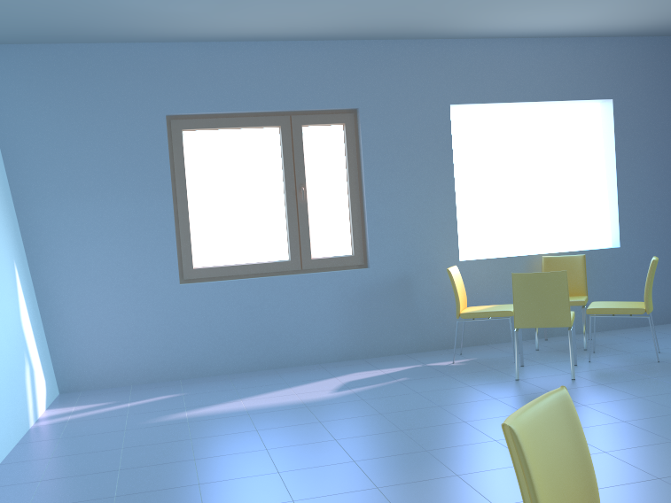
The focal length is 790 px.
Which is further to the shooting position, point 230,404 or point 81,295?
point 81,295

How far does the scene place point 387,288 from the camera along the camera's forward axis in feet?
20.5

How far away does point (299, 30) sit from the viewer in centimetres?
572

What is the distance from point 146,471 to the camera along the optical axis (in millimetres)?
3695

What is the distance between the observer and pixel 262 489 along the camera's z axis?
10.9ft

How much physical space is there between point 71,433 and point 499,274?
3563 millimetres

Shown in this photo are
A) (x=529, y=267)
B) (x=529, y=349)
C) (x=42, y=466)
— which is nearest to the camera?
(x=42, y=466)

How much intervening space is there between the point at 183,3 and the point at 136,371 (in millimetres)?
2644

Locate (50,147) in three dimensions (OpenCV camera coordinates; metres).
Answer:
(-2.02, -0.74, 5.67)

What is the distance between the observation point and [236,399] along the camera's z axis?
16.7 feet

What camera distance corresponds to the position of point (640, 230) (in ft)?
22.1

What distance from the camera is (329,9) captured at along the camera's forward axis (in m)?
5.20

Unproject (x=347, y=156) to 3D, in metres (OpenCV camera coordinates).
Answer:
(0.10, -0.75, 6.21)

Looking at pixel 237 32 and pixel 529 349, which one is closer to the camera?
pixel 237 32

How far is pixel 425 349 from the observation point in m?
6.33

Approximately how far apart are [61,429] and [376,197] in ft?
9.49

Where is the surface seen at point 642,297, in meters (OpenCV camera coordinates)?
(2.67, 0.40, 6.76)

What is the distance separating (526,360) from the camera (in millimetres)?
5661

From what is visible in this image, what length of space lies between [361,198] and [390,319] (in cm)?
99

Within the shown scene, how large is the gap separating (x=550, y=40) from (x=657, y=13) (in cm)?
89

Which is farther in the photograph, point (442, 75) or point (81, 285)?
point (442, 75)

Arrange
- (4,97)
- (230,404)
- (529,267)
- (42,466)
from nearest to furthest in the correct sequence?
(42,466)
(230,404)
(4,97)
(529,267)

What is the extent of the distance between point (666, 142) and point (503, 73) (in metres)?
1.62
